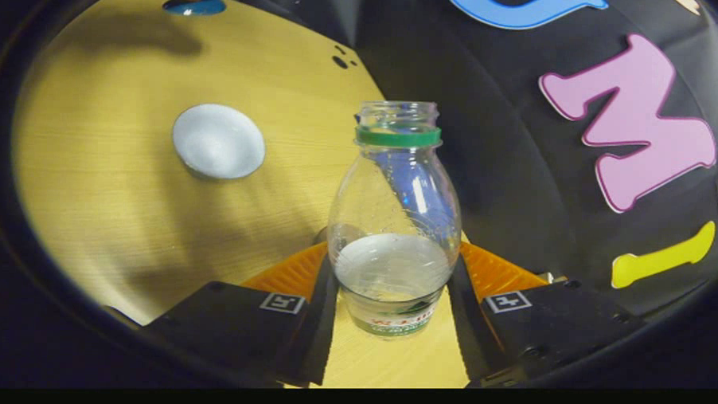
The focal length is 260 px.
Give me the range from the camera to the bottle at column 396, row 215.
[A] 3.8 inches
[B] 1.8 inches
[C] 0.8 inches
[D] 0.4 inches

A

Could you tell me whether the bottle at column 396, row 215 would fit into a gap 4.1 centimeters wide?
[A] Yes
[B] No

B

